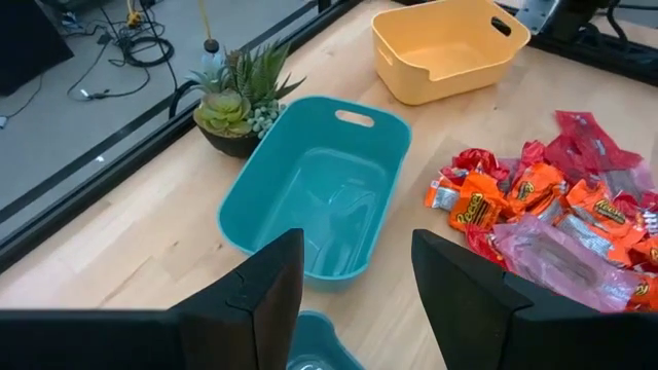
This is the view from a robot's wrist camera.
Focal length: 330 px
How far ahead of your fingertips is the orange wrapper at (x=480, y=204), counting only the way the gripper faces in centimeters? Digits only. Answer: 23.2
Is 20cm more than the distance from the fingertips to the blue bin at (x=314, y=185)? Answer: No.
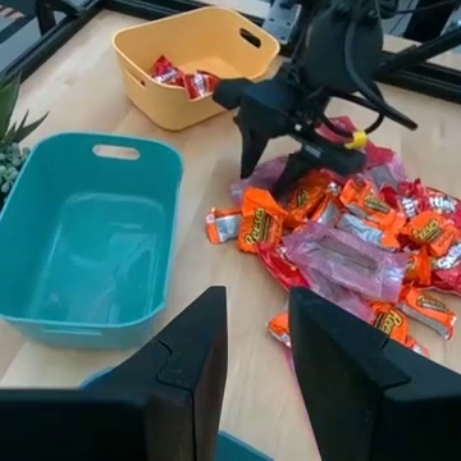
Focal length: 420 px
How far ahead of your fingertips is the teal bowl at (x=76, y=261), counting only the way the gripper faces in centimeters? Digits only. Answer: 28.1
Is 60cm more than the distance from the fingertips to the orange wrapper at (x=264, y=213)? Answer: Yes.
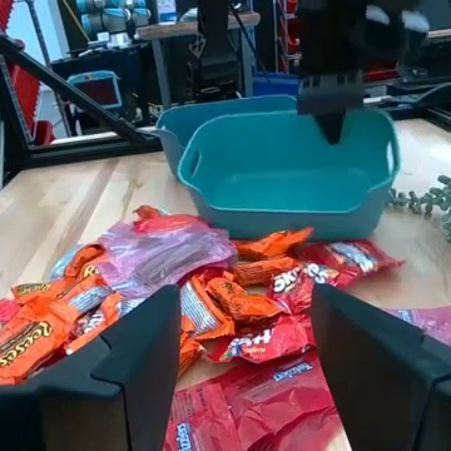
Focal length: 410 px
How far ahead of your fingertips is the candy at (x=264, y=343), counting only the way the gripper faces in centimeters? Digits only. Answer: 12.8
Is 50cm more than the distance from the fingertips to the orange wrapper at (x=256, y=273)? Answer: Yes.
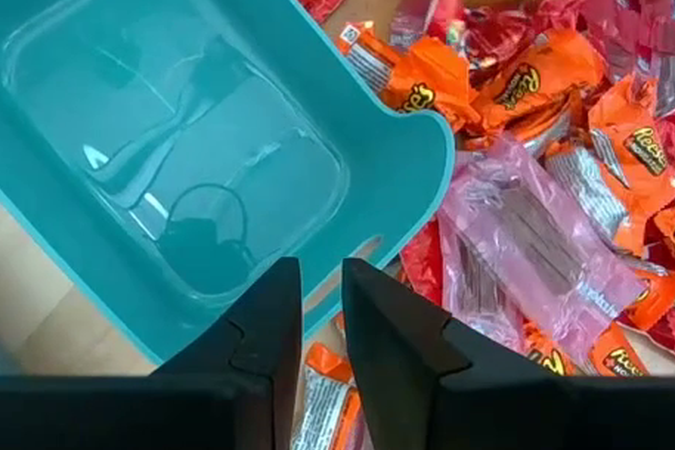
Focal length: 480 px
How far ahead of your fingertips is the blue bin at (x=124, y=73), counting only the way the gripper faces in centimeters? Digits only. Answer: 15.6
Is 15cm more than the distance from the fingertips to the orange wrapper at (x=557, y=68)? Answer: No.
